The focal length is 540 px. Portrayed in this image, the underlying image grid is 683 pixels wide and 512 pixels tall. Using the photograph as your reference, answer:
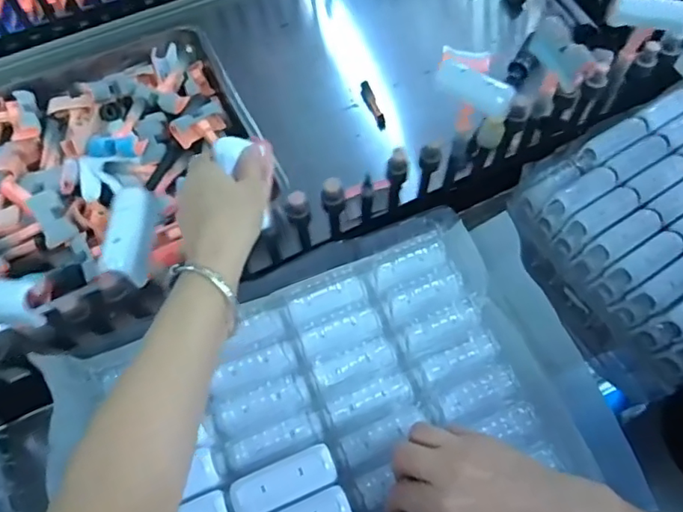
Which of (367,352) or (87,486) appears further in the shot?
(367,352)

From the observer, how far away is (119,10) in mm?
952

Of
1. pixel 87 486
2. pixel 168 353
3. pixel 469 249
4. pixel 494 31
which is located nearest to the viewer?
pixel 87 486

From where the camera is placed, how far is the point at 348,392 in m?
0.459

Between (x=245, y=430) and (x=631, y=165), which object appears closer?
(x=245, y=430)

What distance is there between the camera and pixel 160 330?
0.338 meters

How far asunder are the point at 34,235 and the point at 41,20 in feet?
1.372

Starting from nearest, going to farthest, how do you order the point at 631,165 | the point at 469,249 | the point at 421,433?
the point at 421,433 → the point at 469,249 → the point at 631,165

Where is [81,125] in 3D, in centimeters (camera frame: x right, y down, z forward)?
(-36.2, -18.2, 77.4)

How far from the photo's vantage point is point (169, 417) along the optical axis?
0.330m

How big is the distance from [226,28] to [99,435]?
0.926m

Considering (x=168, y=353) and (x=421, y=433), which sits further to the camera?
(x=421, y=433)

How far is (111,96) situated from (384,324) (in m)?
0.580

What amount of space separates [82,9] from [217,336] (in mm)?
807

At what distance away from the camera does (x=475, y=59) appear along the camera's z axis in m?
0.851

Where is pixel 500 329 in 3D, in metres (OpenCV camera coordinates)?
(0.137, 0.063, 0.463)

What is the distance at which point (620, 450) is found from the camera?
0.428 metres

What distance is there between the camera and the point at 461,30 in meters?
1.180

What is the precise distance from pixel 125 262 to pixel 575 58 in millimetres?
463

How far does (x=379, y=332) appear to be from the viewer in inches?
18.88

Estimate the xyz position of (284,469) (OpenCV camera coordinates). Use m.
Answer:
(-0.041, 0.155, 0.399)

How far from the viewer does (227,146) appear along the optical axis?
1.502 feet

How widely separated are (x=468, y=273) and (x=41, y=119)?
675 millimetres
